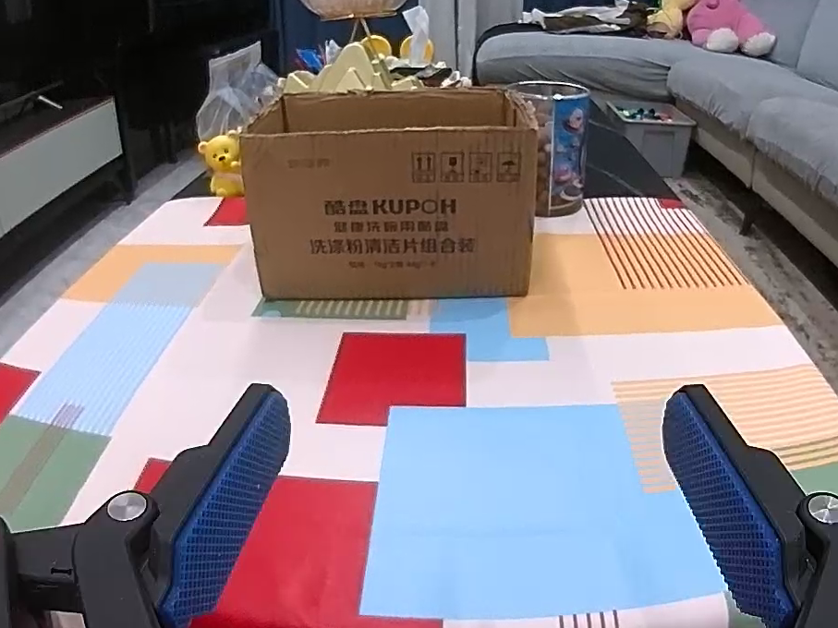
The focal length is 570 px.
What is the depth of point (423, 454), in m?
0.323
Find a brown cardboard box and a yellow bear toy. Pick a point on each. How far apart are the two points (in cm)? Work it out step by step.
Brown cardboard box: at (373, 193), depth ≈ 43.6 cm
Yellow bear toy: at (219, 151), depth ≈ 68.2 cm
Difference in the image plane ≈ 26.5 cm
Depth difference = 68.2 - 43.6 = 24.6 cm
Total distance = √(difference in the image plane² + depth difference²) = √(26.5² + 24.6²) = 36.2 cm
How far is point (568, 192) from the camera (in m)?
0.649
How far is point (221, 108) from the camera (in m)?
0.739
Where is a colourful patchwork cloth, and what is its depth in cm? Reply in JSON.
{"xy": [476, 594], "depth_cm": 23.3}
